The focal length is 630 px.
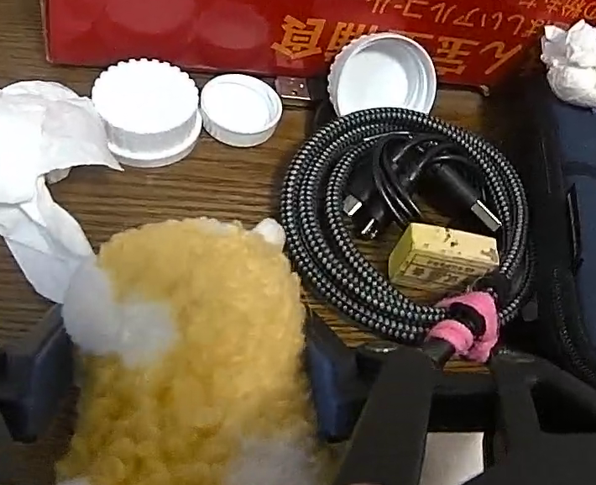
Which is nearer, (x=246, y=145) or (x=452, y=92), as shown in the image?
(x=246, y=145)

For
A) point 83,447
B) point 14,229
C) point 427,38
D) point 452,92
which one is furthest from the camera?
point 452,92

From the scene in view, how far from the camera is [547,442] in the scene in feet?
0.247

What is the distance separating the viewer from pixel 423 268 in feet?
0.654

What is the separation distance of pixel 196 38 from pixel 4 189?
9.5cm

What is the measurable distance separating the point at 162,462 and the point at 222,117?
0.142m

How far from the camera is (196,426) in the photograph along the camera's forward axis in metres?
0.111

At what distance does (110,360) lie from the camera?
0.119 m

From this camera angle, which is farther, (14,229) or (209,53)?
(209,53)

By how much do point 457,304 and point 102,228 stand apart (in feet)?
0.374

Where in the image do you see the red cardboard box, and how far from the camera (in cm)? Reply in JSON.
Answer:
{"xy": [274, 7], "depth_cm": 21.5}

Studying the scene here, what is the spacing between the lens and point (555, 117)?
0.745ft

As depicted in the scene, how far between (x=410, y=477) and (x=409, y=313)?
4.58 inches

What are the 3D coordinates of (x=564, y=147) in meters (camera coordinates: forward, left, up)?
(0.216, -0.100, 0.032)

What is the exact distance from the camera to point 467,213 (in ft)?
0.733

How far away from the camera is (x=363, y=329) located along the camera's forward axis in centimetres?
19.4

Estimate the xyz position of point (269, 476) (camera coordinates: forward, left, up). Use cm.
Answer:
(11.1, 0.4, -4.3)

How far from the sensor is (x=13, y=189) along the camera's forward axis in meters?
0.168
